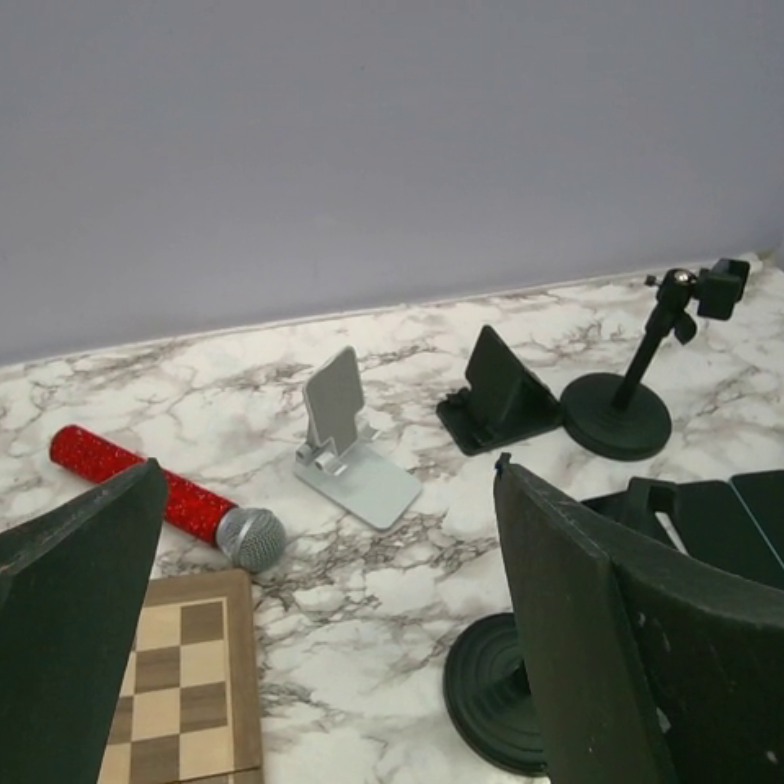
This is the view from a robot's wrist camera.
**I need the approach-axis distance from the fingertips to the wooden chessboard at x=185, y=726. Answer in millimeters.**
22

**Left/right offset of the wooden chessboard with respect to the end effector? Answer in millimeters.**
left 106

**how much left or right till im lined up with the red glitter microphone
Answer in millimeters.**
left 75

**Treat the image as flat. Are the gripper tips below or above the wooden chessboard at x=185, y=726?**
above

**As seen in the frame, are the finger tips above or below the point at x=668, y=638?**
above

